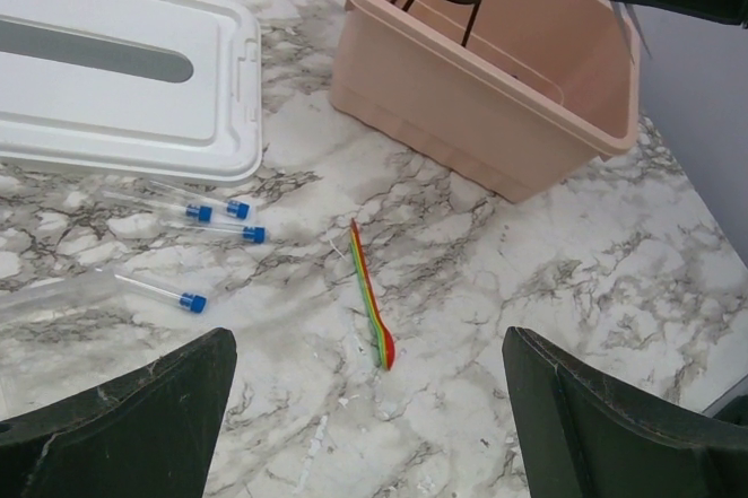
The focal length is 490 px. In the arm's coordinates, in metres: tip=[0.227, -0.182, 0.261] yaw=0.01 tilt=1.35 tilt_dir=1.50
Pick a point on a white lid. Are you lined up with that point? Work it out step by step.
White lid: at (93, 84)
Going straight down, the gripper lands at: (252, 445)
Gap right in the picture ≈ -0.167 m
Gap up in the picture ≈ 0.272 m
Picture right, in the arm's axes = (cos(yaw), sin(yaw)) = (cos(0.01), sin(0.01)) = (1.000, 0.010)
Picture up, in the arm's axes = (-sin(yaw), cos(yaw)) = (-0.010, 1.000)
Move = gap right × picture right + gap up × picture up = -0.167 × (1.000, 0.010) + 0.272 × (-0.010, 1.000) = (-0.170, 0.270) m
New position = tip + move = (0.227, -0.182) + (-0.170, 0.270) = (0.057, 0.088) m
Length of the move = √((-0.170)² + 0.270²) = 0.319 m
Lined up (within 0.02 m)? 0.319 ≥ 0.02, so no
